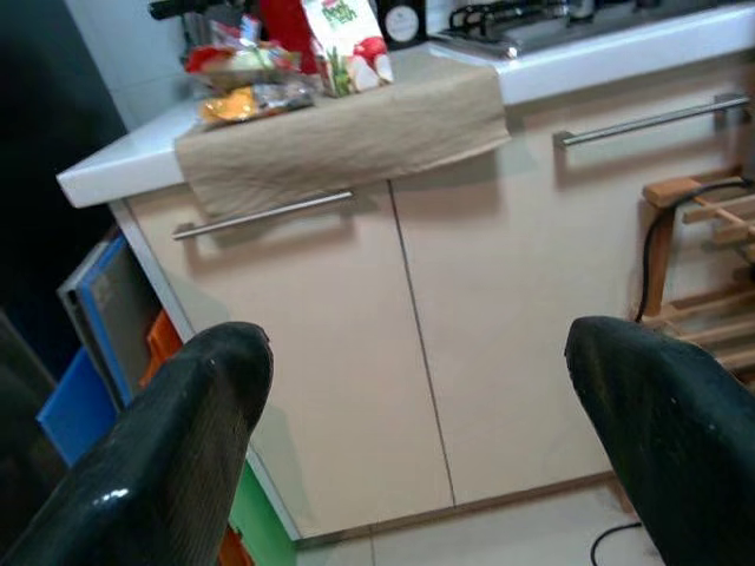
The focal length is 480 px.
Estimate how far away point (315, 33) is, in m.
0.502
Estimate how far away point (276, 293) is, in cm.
58.9
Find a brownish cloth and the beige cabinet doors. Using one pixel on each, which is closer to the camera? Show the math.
Brownish cloth: at (343, 135), depth ≈ 47.8 cm
Beige cabinet doors: at (472, 296), depth ≈ 62.7 cm
Compare the depths: 47.8 < 62.7
Answer: brownish cloth
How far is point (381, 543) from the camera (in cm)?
88.9
